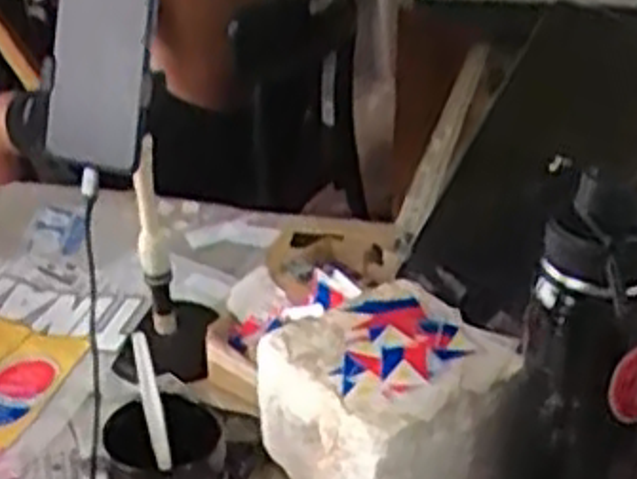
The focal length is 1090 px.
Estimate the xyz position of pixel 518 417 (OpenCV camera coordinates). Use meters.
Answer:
(0.130, 0.116, 0.723)

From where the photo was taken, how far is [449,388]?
717 millimetres

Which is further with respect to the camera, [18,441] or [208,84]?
[208,84]

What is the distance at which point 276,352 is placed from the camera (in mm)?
772

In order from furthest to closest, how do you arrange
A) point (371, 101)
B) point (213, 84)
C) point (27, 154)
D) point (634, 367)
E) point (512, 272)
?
1. point (371, 101)
2. point (27, 154)
3. point (213, 84)
4. point (512, 272)
5. point (634, 367)

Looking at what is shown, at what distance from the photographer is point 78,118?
0.775 m

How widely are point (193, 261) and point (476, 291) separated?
0.987 feet

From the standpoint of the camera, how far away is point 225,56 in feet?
5.805

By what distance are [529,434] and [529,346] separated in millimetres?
71

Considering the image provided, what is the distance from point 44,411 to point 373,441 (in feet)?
1.071

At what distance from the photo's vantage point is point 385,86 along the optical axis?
107.91 inches

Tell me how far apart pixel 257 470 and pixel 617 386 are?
283mm

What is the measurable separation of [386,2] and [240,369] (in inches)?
75.30

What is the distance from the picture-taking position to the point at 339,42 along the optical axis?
2.030 meters

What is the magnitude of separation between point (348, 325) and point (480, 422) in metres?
0.114

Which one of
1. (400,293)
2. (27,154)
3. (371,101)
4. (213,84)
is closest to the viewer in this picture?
(400,293)

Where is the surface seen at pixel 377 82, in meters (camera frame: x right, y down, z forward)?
(0.149, -0.399, 2.787)

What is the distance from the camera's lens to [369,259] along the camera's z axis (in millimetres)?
1008

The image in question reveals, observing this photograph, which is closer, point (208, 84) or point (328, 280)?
point (328, 280)

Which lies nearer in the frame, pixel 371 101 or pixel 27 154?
pixel 27 154

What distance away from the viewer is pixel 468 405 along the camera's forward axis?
2.373 ft

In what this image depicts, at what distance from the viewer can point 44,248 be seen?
112.1cm

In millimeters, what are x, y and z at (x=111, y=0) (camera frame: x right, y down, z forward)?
(-144, -166, 747)
